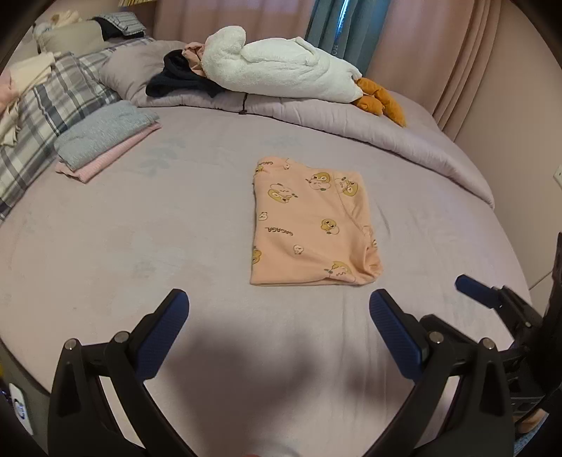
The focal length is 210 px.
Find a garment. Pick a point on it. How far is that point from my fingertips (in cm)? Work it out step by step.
Where the fingertips would meet: pixel (281, 284), depth ≈ 13.1 cm
Garment: pixel (313, 235), depth ≈ 28.4 cm
Ahead = object depth - fingertip depth = 28.4 - 13.1 = 15.3 cm
Right of the fingertips ≈ 4.2 cm
Down from the fingertips ≈ -2.6 cm
Straight-line distance = √(ahead² + right² + down²) = √(15.3² + 4.2² + (-2.6)²) = 16.1 cm
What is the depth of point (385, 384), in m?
0.177
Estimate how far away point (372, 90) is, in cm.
58.4
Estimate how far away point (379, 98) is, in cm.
59.2
